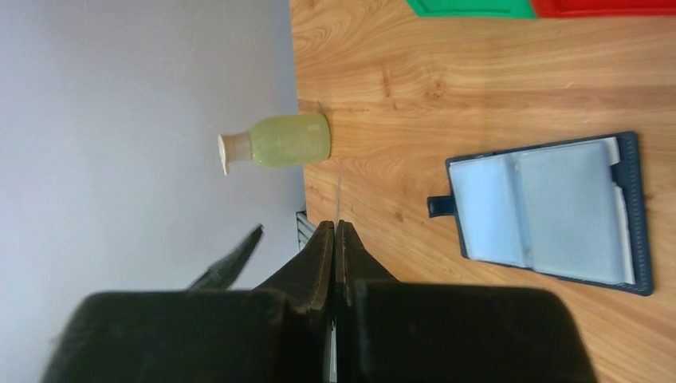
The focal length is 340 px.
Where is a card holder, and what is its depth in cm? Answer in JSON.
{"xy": [545, 205], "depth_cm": 25.6}
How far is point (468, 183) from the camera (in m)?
0.319
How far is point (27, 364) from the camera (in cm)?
65.8
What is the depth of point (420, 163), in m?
0.395
